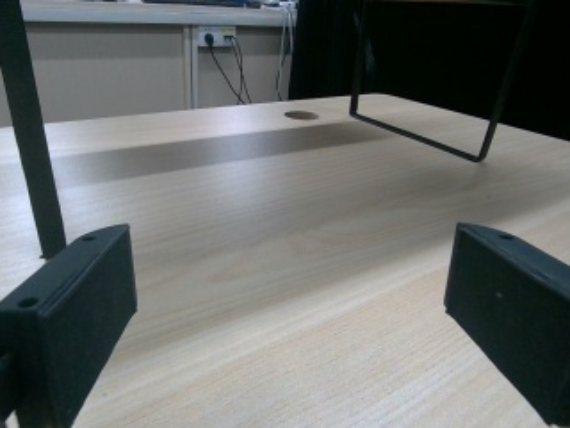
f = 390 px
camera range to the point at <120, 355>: 12.9 centimetres
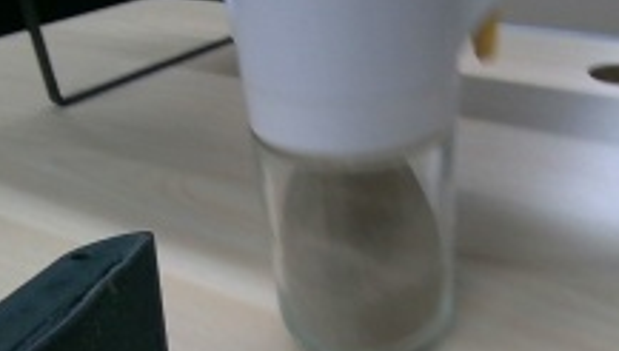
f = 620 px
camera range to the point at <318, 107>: 15.2 centimetres
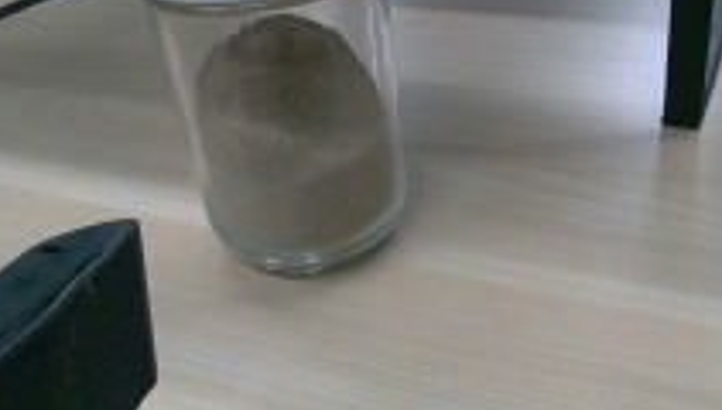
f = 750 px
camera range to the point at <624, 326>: 17.3 centimetres
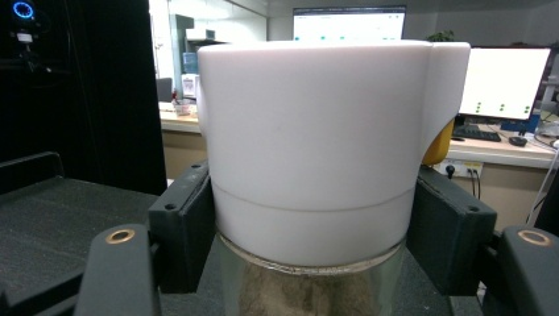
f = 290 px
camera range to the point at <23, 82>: 107.6 centimetres
